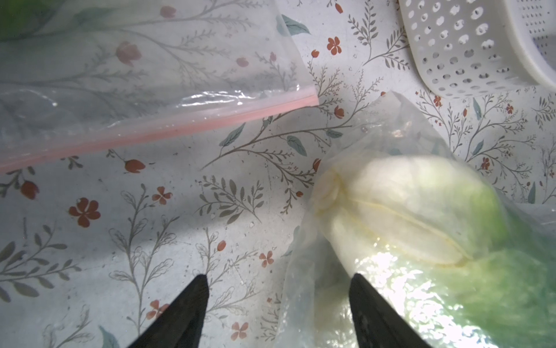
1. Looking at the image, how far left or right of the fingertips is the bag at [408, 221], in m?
Right 0.066 m
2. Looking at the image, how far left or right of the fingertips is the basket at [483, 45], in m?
Right 0.159 m
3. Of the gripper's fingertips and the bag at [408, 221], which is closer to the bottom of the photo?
The gripper's fingertips
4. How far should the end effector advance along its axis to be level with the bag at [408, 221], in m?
Around 0.016 m
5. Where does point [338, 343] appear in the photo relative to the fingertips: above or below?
Below
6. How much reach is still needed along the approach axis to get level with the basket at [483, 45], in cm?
Around 11.4 cm
